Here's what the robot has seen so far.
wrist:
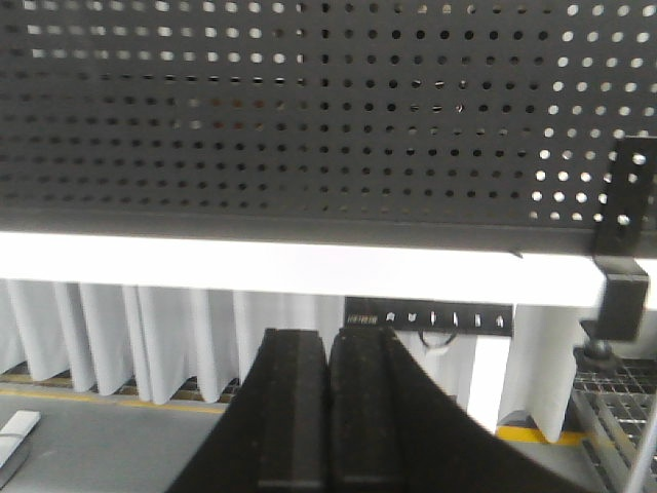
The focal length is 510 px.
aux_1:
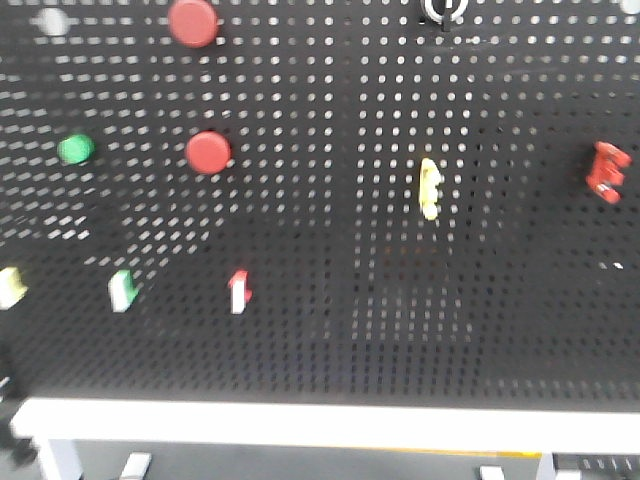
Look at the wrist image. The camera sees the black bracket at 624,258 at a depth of 38.5cm.
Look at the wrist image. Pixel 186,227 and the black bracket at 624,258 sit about 33.9cm from each other.
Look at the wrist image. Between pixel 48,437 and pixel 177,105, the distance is 127.8cm.
